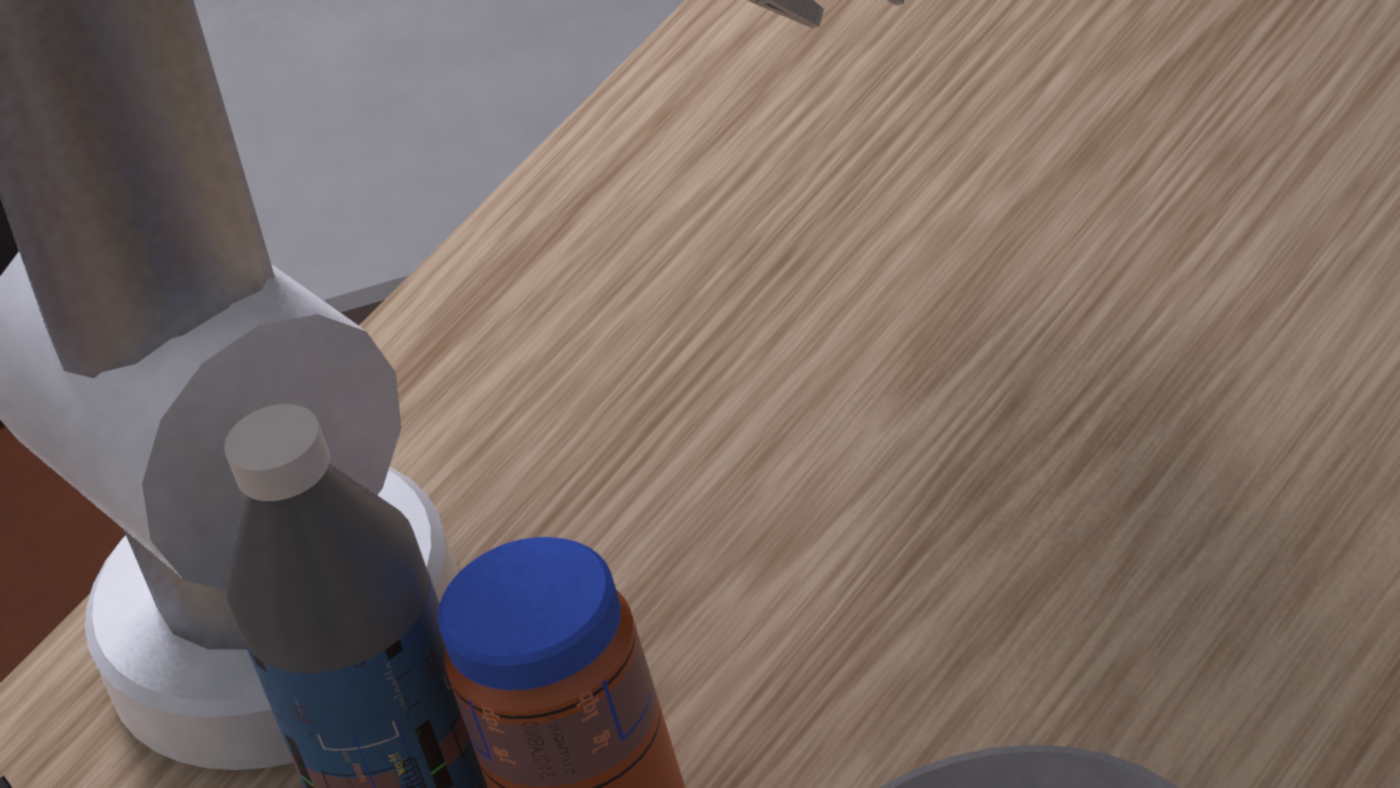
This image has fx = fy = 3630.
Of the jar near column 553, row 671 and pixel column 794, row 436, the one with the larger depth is pixel column 794, row 436.
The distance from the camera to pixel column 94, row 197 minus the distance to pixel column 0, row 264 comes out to -1.379 meters.
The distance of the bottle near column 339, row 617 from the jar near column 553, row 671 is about 0.069 meters.
